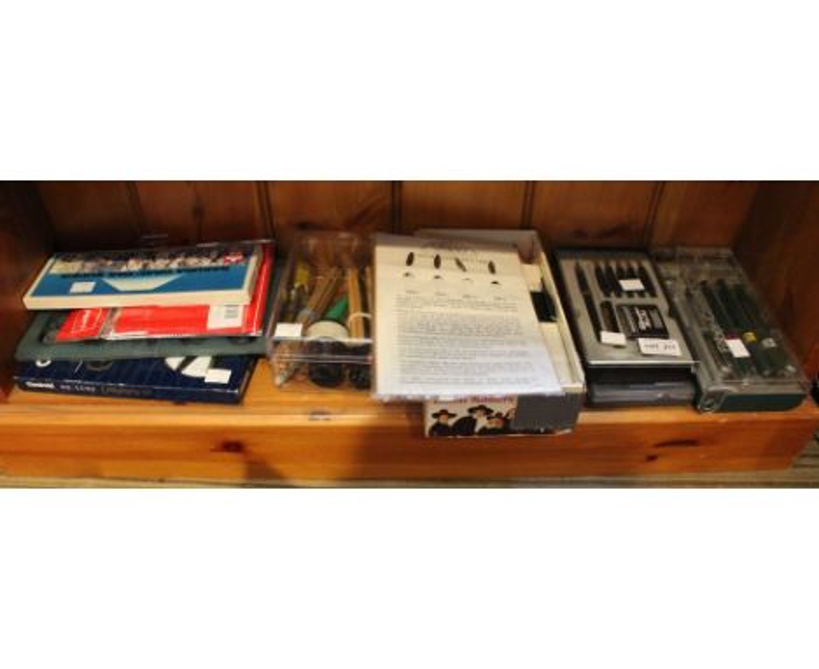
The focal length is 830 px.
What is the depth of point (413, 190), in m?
1.042
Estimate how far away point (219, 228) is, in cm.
107.0
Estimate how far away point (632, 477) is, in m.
1.030
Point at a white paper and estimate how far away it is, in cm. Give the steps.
Position in the image: (455, 323)
Edges: (375, 267), (560, 393)
Size in pixels = √((560 - 375)² + (393 - 267)²) = 224 px
Actual size ≈ 25.3 cm
Distance from the camera = focal length × actual size / size in pixels = 830 × 25.3 / 224 = 93.7 cm
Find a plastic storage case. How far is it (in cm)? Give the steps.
Position in the image: (730, 333)
Edges: (679, 247), (774, 410)
Size in pixels = √((774 - 679)² + (410 - 247)²) = 189 px
Actual size ≈ 22.8 cm
Distance from the camera = focal length × actual size / size in pixels = 830 × 22.8 / 189 = 100.1 cm
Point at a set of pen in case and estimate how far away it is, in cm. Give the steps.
Position in the image: (324, 314)
Edges: (315, 387), (333, 233)
Size in pixels = √((333 - 315)² + (387 - 233)²) = 155 px
Actual size ≈ 18.4 cm
Distance from the camera = focal length × actual size / size in pixels = 830 × 18.4 / 155 = 98.5 cm
